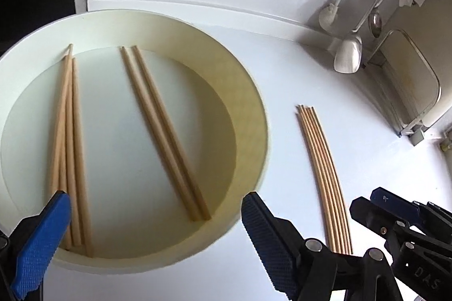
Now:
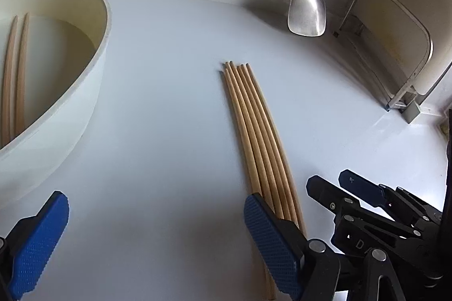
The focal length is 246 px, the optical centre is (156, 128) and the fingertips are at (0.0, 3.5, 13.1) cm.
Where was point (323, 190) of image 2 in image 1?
[370, 212]
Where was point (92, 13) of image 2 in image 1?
[211, 58]
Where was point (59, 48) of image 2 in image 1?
[185, 87]
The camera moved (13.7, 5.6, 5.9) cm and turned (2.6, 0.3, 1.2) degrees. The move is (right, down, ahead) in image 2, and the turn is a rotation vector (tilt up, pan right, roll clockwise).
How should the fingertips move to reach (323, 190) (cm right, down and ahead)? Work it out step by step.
Same point in image 1: (370, 212)
Lens distortion: too large to triangulate
Depth by eye ≈ 15.7 cm
Right of the camera ≈ 13.1 cm
Down from the camera ≈ 4.9 cm
From the fingertips = (right, down, depth) − fingertips = (13.1, 4.9, 15.7) − (0.0, 3.5, 13.1) = (13.1, 1.4, 2.6) cm
Would closing now pinch that exact spot? no
